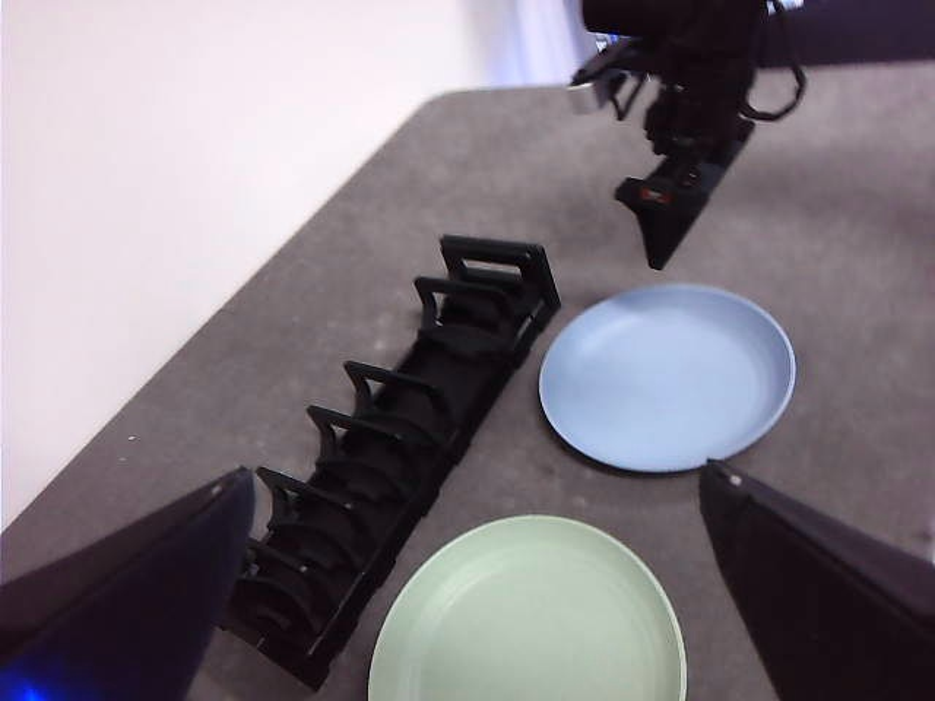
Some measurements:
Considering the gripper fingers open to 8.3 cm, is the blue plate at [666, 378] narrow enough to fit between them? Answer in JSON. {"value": false}
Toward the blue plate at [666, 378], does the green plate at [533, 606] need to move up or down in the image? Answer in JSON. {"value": "up"}
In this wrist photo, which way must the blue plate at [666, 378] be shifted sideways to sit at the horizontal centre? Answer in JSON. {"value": "left"}
